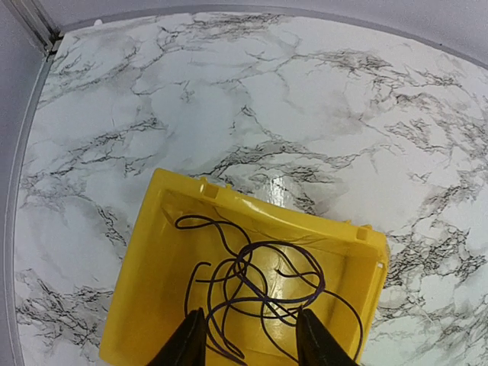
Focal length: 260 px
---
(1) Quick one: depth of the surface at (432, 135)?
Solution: Approx. 24.8 cm.
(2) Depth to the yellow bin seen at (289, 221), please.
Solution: Approx. 13.6 cm.
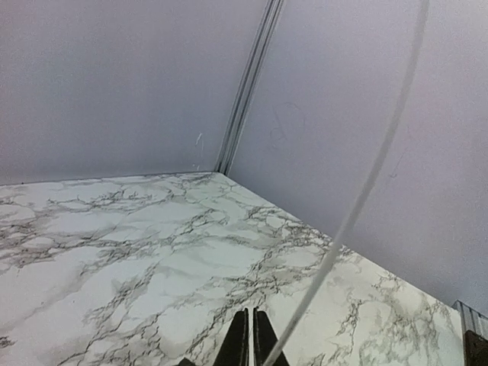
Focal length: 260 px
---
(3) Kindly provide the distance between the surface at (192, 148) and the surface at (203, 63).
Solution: Approx. 22.1 cm.
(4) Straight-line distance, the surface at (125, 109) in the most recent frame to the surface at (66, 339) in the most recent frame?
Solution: Approx. 44.1 cm.
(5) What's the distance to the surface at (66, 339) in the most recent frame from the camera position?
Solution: Approx. 15.9 cm.
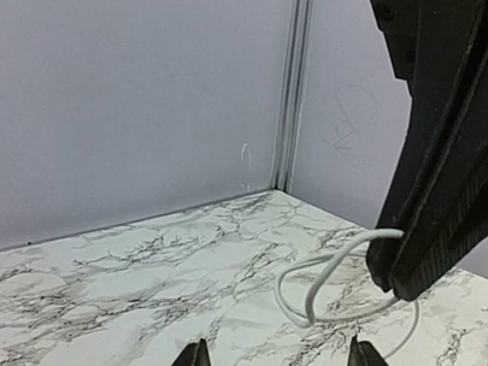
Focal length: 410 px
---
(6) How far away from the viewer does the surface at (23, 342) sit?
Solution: Approx. 36.4 cm.
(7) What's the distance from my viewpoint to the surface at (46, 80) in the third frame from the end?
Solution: Approx. 23.2 cm.
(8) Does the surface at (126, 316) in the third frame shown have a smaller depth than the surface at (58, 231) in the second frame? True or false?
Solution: False.
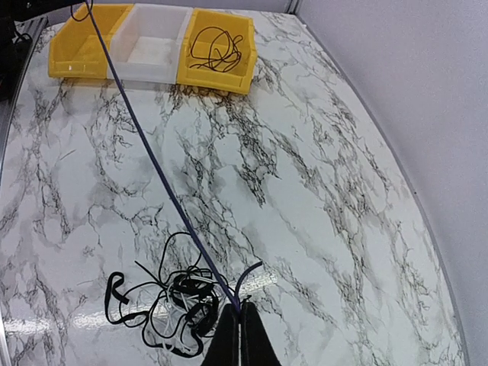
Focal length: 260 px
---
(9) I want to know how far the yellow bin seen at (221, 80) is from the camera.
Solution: Approx. 40.5 cm.
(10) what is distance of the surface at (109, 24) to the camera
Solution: Approx. 43.4 cm.
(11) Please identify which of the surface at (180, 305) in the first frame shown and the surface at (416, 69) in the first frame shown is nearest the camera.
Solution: The surface at (180, 305) in the first frame shown.
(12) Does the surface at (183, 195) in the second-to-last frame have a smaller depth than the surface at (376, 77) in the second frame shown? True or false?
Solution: False.
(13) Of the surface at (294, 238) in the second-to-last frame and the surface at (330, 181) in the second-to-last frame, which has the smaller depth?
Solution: The surface at (294, 238) in the second-to-last frame.
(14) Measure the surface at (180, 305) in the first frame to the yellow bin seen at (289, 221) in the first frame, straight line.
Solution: Approx. 12.1 cm.
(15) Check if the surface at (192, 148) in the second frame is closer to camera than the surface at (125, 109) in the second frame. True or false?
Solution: False.
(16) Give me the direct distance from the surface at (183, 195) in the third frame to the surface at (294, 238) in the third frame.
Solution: Approx. 22.6 cm.
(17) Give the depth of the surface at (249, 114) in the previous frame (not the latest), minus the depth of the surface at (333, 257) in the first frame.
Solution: 59.4 cm.
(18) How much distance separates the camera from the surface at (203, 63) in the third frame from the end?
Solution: Approx. 56.6 cm.
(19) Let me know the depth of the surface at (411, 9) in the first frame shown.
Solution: Approx. 25.6 cm.
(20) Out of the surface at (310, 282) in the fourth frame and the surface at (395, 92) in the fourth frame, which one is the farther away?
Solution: The surface at (395, 92) in the fourth frame.
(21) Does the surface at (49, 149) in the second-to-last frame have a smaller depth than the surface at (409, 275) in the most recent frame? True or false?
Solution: False.
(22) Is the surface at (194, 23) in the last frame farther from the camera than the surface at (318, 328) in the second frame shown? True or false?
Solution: True.
